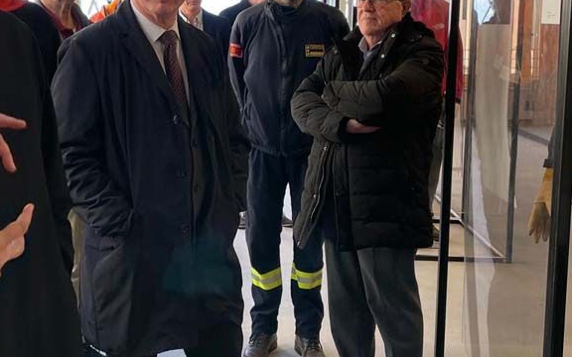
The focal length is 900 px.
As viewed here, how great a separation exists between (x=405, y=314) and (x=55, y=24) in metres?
1.68

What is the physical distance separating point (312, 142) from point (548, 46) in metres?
1.41

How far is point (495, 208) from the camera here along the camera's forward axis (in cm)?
281

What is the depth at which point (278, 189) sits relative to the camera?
3.85 meters

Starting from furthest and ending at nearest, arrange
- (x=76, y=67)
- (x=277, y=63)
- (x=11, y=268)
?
(x=277, y=63) > (x=76, y=67) > (x=11, y=268)

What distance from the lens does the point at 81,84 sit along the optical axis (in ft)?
7.26

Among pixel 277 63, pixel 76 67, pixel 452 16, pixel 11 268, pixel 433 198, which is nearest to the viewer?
pixel 11 268

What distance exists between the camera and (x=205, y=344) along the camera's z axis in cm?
239

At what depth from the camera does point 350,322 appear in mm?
3213

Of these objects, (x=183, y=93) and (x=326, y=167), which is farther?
(x=326, y=167)

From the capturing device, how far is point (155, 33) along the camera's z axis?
91.0 inches

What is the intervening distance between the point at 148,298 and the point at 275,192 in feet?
5.34

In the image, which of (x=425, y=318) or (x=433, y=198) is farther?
(x=433, y=198)

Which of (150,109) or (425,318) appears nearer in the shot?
(150,109)

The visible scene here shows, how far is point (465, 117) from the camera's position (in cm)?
310

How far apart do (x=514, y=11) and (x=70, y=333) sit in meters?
1.58

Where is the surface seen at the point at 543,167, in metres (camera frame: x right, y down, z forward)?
(0.72, -0.03, 2.61)

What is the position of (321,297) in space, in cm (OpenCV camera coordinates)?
(16, 55, 416)

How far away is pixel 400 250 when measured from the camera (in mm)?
2991

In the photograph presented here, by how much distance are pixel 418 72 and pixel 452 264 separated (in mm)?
2639

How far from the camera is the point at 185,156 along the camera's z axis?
2.24m

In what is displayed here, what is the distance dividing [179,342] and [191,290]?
0.14 metres

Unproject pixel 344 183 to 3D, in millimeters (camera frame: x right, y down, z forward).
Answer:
(188, 19, 2992)
